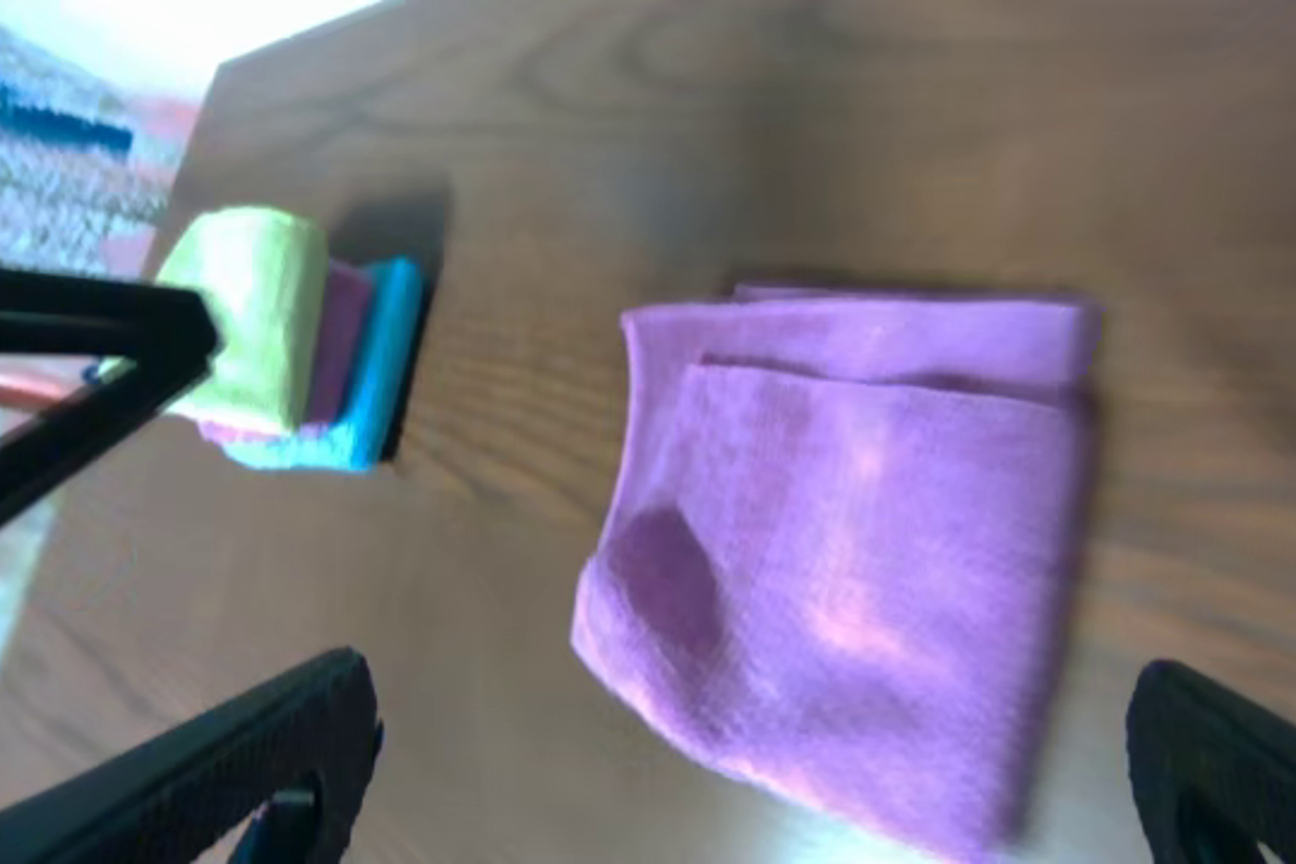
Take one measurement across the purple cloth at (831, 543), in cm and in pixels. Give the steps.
True size: about 15.7 cm
Edges: (789, 797), (873, 297)
Size in pixels = sqrt((873 - 789)^2 + (797 - 297)^2) = 507 px
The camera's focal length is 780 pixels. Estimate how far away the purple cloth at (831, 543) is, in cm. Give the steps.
Distance from the camera = focal length * true size / size in pixels = 780 * 15.7 / 507 = 24.2 cm
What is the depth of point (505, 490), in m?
0.378
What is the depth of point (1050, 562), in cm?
21.0
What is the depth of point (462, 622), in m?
0.372
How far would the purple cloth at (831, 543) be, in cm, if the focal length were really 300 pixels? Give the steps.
Distance from the camera = focal length * true size / size in pixels = 300 * 15.7 / 507 = 9.3 cm
